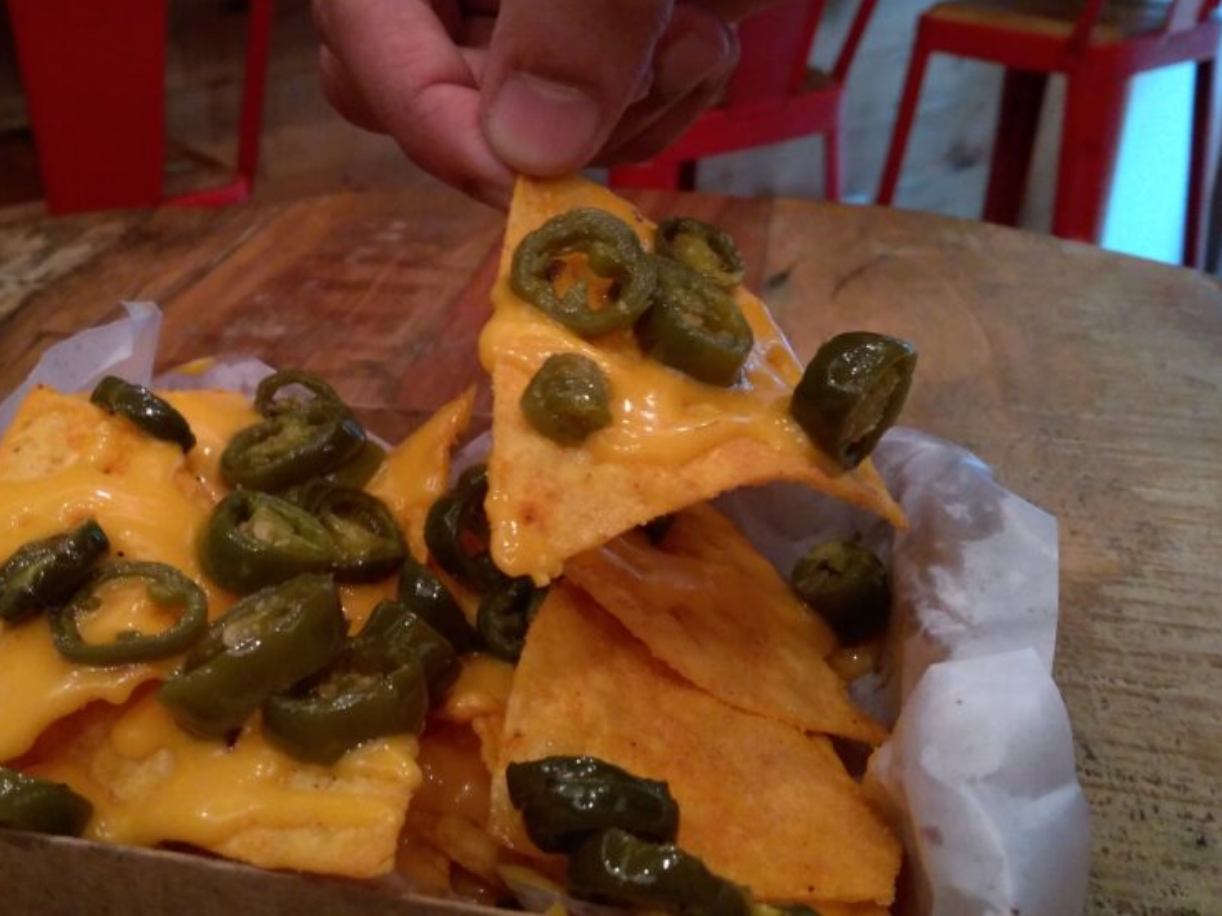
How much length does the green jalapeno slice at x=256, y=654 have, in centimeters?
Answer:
2.7 centimetres
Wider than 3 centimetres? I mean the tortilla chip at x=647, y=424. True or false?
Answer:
true
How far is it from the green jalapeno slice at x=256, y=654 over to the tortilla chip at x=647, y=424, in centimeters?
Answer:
6.3 centimetres
